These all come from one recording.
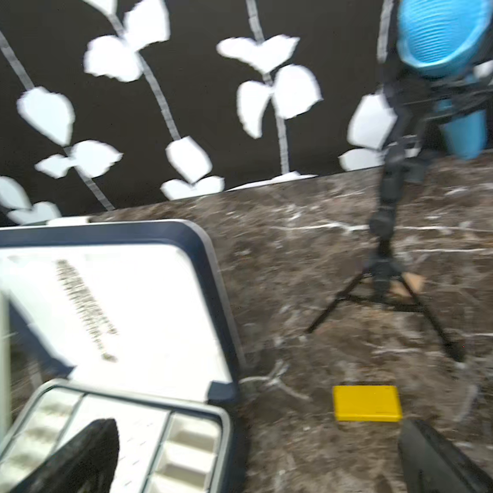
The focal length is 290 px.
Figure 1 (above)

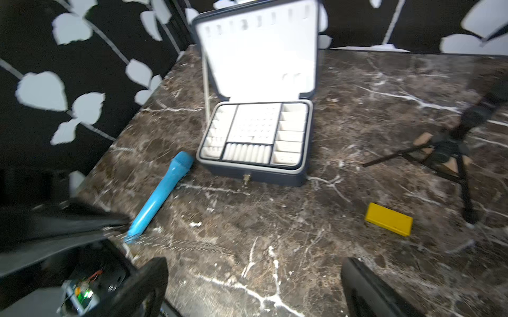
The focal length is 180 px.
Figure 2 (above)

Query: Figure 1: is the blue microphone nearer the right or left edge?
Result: right
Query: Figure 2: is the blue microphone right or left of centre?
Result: left
